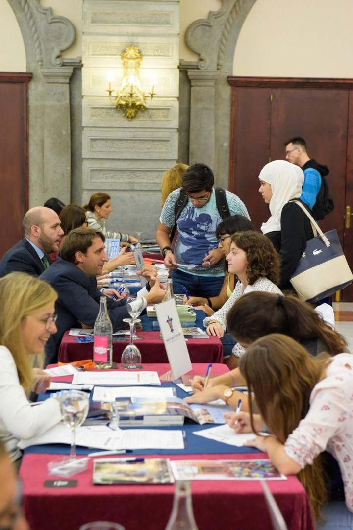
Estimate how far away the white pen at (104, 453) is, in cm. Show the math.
Edges: (87, 454), (126, 451)
True size parallel to the image plane ≈ 10.8 cm
Size in pixels = √((126 - 87)² + (454 - 451)²) = 39 px
Focal length ≈ 770 px
Distance from the camera = focal length × true size / size in pixels = 770 × 10.8 / 39 = 213.2 cm
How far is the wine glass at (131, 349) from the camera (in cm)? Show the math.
Edges: (131, 318), (131, 369)
True size parallel to the image plane ≈ 21.6 cm
Size in pixels = 369 - 318 = 51 px
Distance from the camera = focal length × true size / size in pixels = 770 × 21.6 / 51 = 326.1 cm
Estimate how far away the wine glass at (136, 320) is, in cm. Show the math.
Edges: (134, 298), (134, 340)
True size parallel to the image plane ≈ 21.0 cm
Size in pixels = 340 - 298 = 42 px
Distance from the camera = focal length × true size / size in pixels = 770 × 21.0 / 42 = 385.0 cm
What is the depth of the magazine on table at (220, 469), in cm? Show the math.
Edges: (171, 471), (275, 469)
True size parallel to the image plane ≈ 27.8 cm
Size in pixels = √((275 - 171)² + (471 - 469)²) = 104 px
Distance from the camera = focal length × true size / size in pixels = 770 × 27.8 / 104 = 205.8 cm
